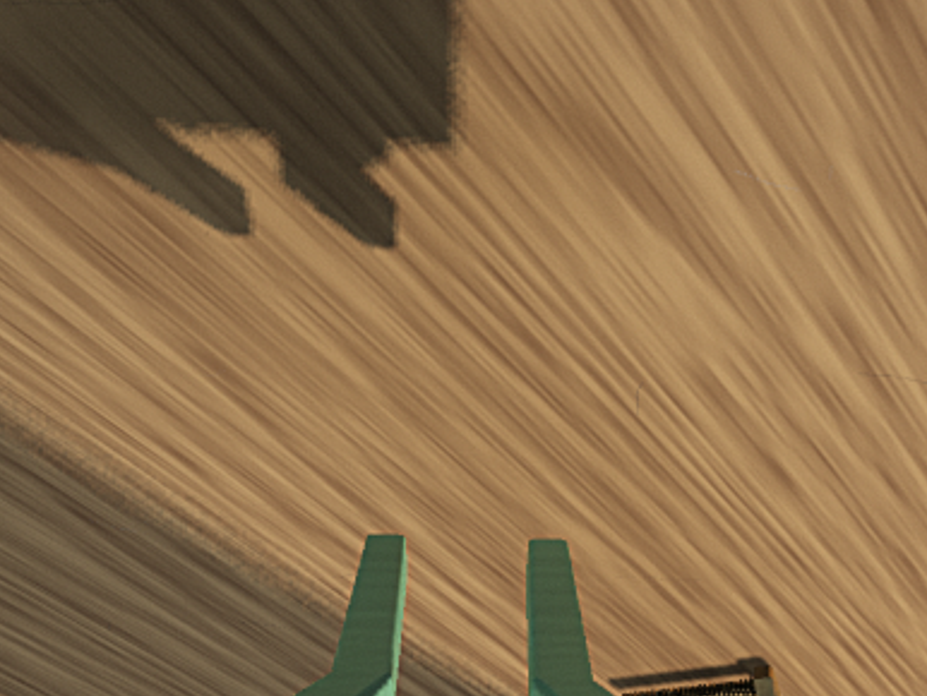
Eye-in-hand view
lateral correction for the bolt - 6 cm right
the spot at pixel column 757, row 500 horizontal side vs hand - Right
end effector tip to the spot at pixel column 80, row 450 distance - 11 cm
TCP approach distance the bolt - 4 cm
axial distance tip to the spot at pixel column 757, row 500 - 4 cm
